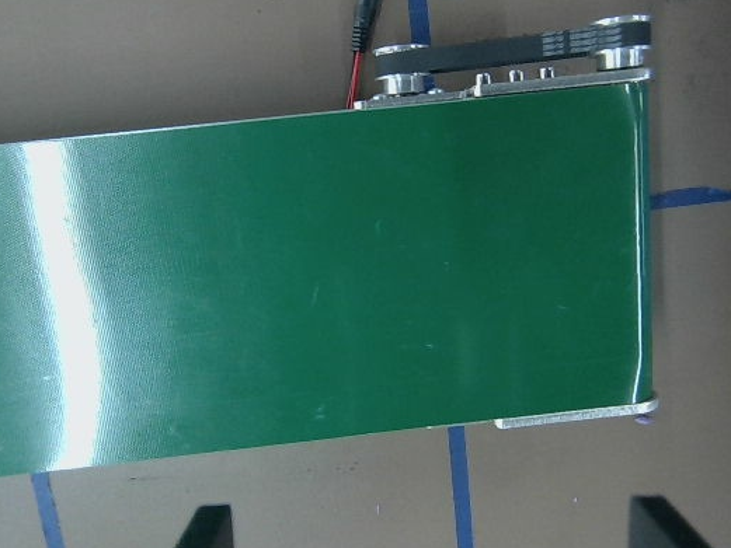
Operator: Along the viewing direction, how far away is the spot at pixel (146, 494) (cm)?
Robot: 38.8 centimetres
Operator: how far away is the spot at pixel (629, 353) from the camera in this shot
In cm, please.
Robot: 31.1 centimetres
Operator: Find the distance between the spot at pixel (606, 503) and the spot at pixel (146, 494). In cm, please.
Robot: 28.1 centimetres
